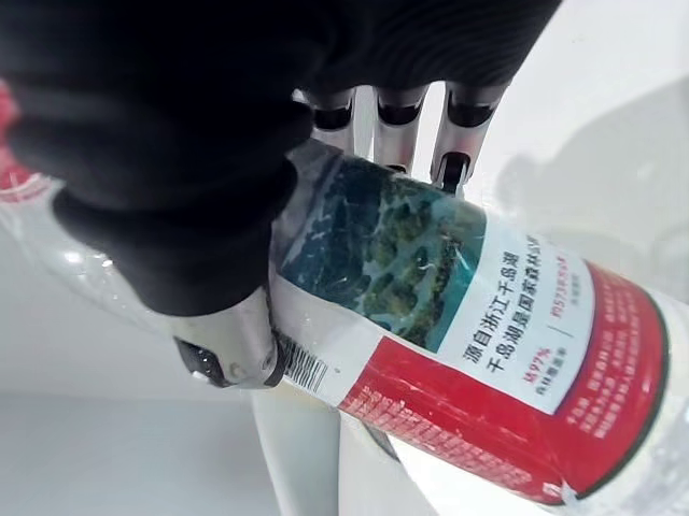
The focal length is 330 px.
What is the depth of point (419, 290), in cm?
7.4
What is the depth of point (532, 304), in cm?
7.4
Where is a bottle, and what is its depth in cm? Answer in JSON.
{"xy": [438, 323], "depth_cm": 7.2}
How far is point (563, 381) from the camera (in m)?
0.072
